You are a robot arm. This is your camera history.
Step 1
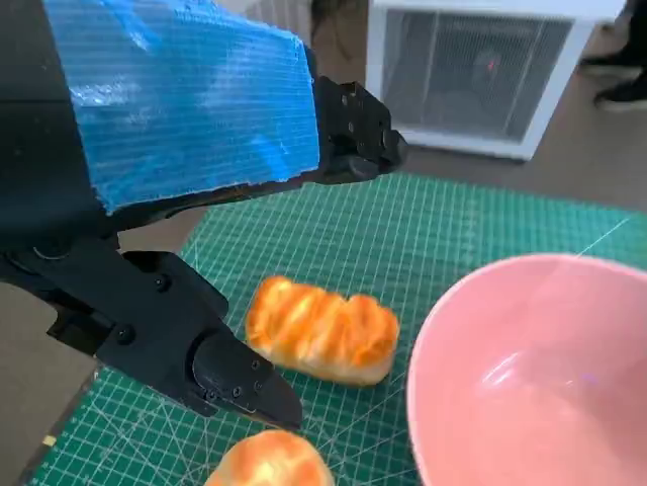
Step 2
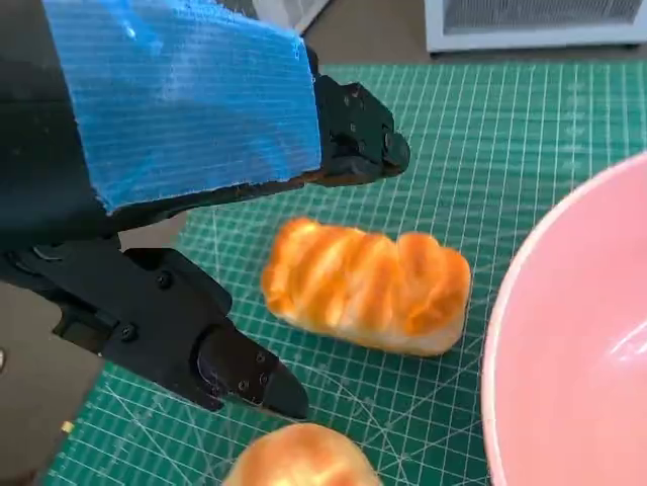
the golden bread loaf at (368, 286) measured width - 5.7 centimeters
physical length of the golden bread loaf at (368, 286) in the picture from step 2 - 10.7 centimeters
